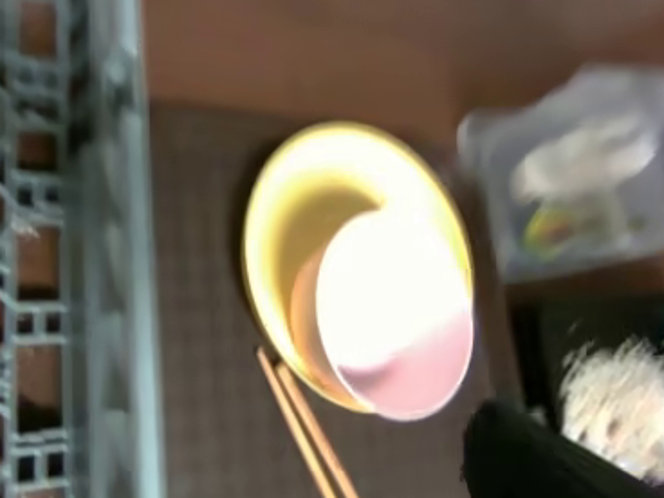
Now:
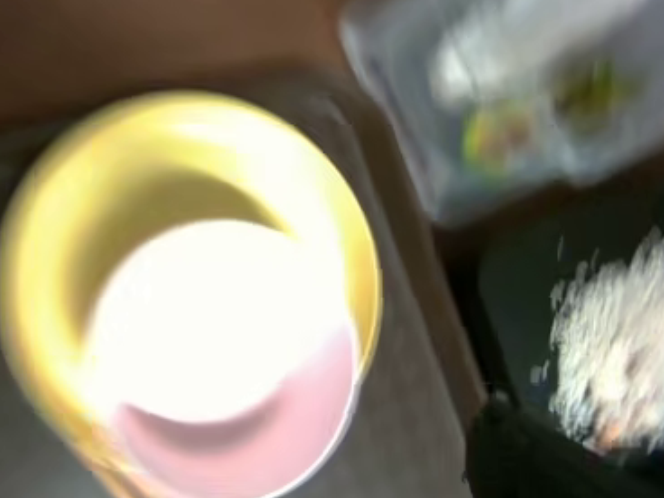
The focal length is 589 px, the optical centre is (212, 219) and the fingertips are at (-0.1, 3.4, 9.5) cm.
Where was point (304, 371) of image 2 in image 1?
[427, 339]
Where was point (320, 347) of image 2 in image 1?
[441, 326]
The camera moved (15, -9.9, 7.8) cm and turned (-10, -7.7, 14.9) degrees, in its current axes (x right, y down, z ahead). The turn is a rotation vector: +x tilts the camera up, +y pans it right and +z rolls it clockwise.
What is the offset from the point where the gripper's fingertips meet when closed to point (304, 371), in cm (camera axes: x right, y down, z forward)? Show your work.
In image 1: (427, 339)
Lens distortion: small
Corrected for the turn = (427, 339) rotated by (10, 7.7, -14.9) degrees = (530, 167)
Parallax in x = 530 - 304 = 226 px
Pixels from centre = 530 - 212 = 318 px
Depth = (focal length × move right - pixels from centre × move ahead) / parallax = (589 × 15 - 318 × 7.8) / 226 = (8835 - 2480.4) / 226 = 6354.6 / 226 = 28.1 cm
Right of the camera = (x - centre x) × depth / focal length = (304 - 212) × 28.1 / 589 = 4.4 cm
Down from the camera = (y - centre y) × depth / focal length = (371 - 219) × 28.1 / 589 = 7.3 cm
Offset = (right, down, depth) - fingertips = (4.4, 7.3, 28.1) - (-0.1, 3.4, 9.5) = (4.5, 3.9, 18.6) cm
Would the fingertips close on that exact spot? no
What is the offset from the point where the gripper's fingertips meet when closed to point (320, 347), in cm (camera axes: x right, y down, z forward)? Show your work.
In image 1: (441, 326)
Lens distortion: small
Corrected for the turn = (441, 326) rotated by (10, 7.7, -14.9) degrees = (543, 150)
Parallax in x = 543 - 320 = 223 px
Pixels from centre = 543 - 212 = 331 px
Depth = (focal length × move right - pixels from centre × move ahead) / parallax = (589 × 15 - 331 × 7.8) / 223 = (8835 - 2581.8) / 223 = 6253.2 / 223 = 28.0 cm
Right of the camera = (x - centre x) × depth / focal length = (320 - 212) × 28.0 / 589 = 5.1 cm
Down from the camera = (y - centre y) × depth / focal length = (347 - 219) × 28.0 / 589 = 6.1 cm
Offset = (right, down, depth) - fingertips = (5.1, 6.1, 28.0) - (-0.1, 3.4, 9.5) = (5.2, 2.7, 18.5) cm
Would the fingertips close on that exact spot? no
